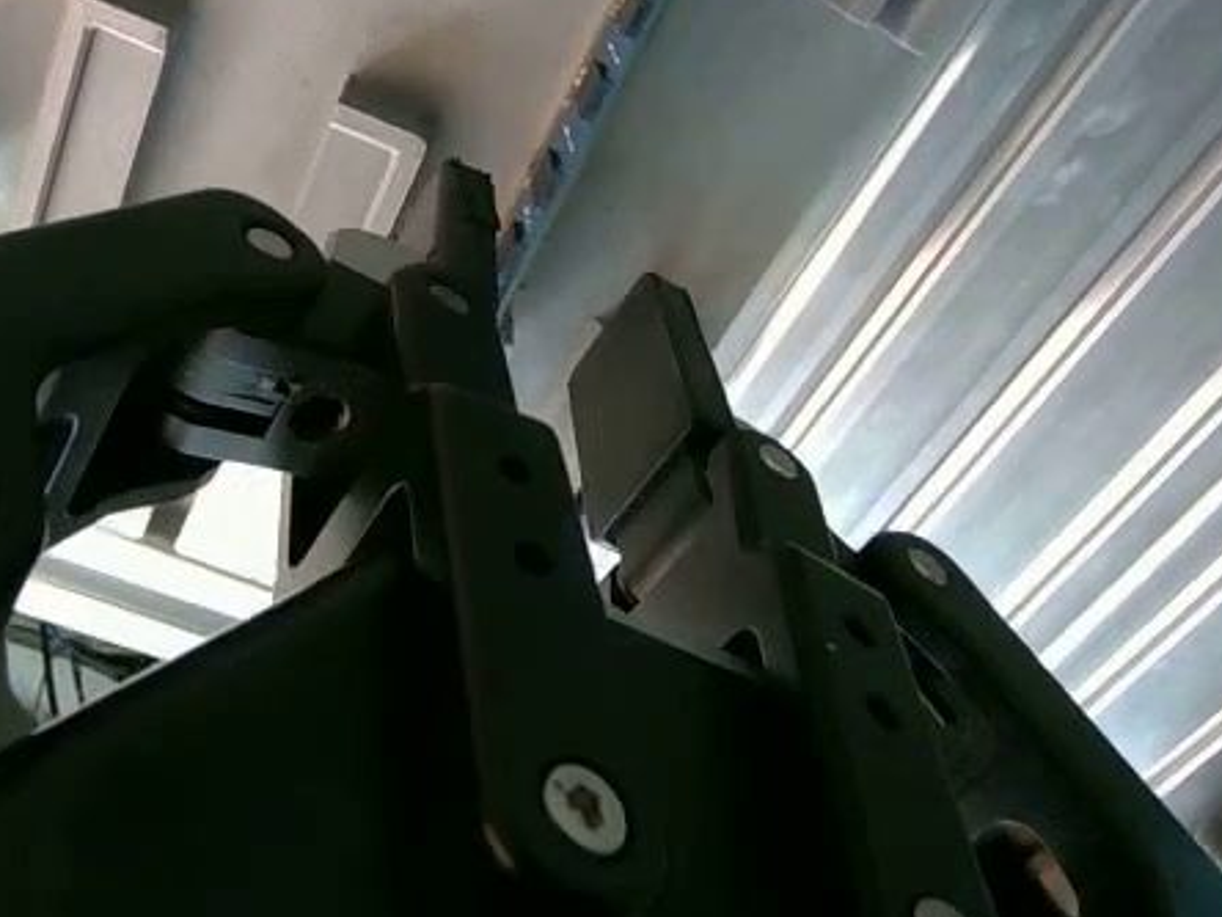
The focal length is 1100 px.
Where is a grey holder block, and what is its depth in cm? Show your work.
Pixel: (105, 64)
Opposite edges: (43, 100), (145, 131)
Apparent size = √((145 − 43)² + (131 − 100)²) = 107 px
True size ≈ 1.8 cm
Distance from the camera = focal length × true size / apparent size = 1100 × 1.8 / 107 = 18.5 cm
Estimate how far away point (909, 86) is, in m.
0.203
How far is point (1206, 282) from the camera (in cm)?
22.4
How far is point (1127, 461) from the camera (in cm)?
24.8
